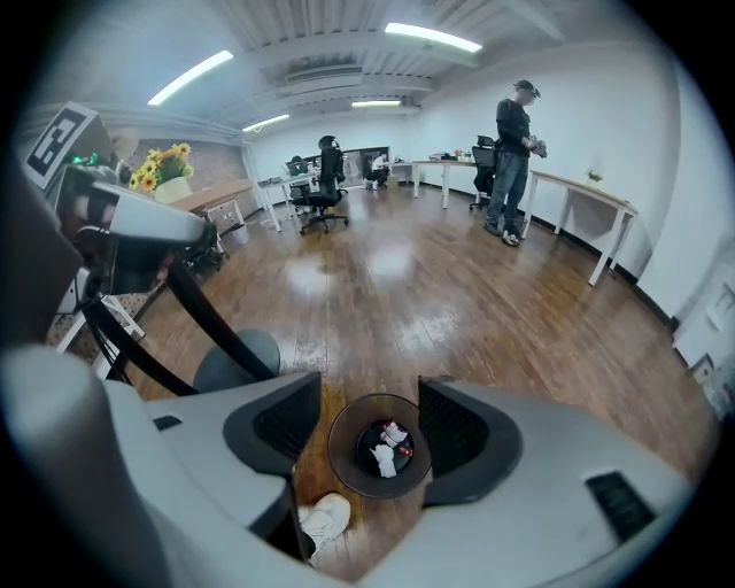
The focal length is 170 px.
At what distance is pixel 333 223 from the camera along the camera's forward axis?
244.7 centimetres

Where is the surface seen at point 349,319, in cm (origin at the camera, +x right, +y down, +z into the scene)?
(-9.4, 14.3, 94.5)

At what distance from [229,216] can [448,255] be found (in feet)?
16.970

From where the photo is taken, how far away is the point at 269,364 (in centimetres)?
75.7

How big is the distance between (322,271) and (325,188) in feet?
3.768

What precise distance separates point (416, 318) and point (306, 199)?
1.876 meters

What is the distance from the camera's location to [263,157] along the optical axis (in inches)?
163.36

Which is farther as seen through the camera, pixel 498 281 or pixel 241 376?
pixel 498 281

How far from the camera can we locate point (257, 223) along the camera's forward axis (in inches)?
141.53

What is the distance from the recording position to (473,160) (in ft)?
6.917

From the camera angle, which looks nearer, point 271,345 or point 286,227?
point 271,345

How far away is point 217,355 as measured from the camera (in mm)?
787

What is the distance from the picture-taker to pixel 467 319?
0.835m

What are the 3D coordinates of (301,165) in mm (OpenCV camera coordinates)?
(-1206, -2362, 2677)

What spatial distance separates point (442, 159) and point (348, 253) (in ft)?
7.370

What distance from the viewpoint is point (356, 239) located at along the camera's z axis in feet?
5.984

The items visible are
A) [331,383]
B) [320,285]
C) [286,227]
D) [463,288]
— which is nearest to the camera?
[331,383]
